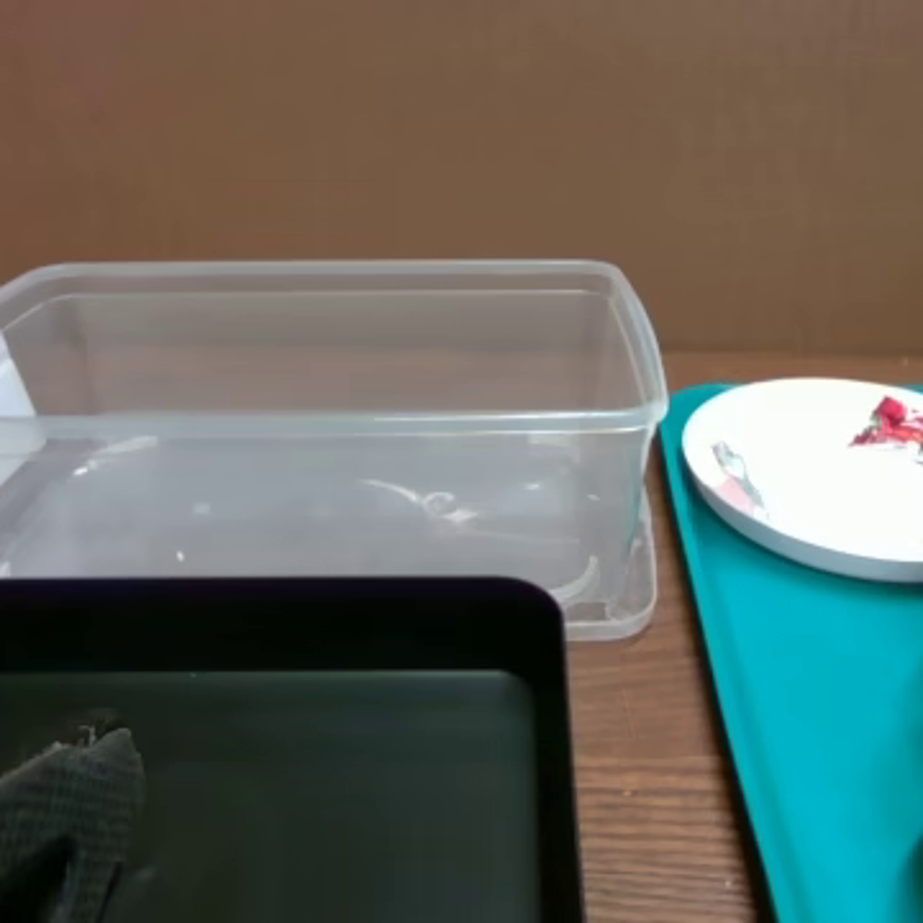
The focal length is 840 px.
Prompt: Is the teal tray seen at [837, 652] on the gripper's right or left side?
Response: right

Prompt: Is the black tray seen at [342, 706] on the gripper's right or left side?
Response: left

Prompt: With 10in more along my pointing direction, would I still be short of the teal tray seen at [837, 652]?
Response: No.

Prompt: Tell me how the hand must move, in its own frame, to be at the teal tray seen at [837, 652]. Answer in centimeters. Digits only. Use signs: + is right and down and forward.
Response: 12, 15, 20

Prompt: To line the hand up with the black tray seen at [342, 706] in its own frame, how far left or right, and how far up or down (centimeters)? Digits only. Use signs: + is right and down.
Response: -7, 15

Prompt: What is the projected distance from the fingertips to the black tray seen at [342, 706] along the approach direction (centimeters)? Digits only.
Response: 17

